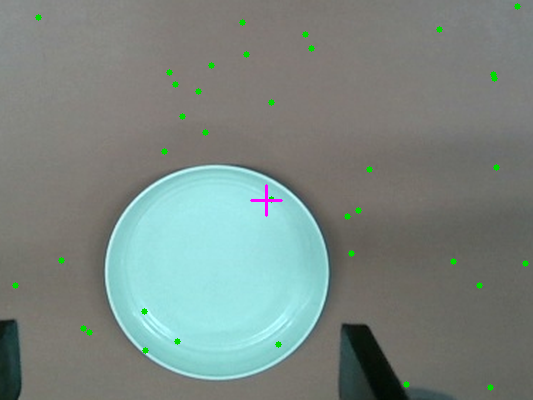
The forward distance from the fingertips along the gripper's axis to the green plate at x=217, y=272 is thirteen inches.
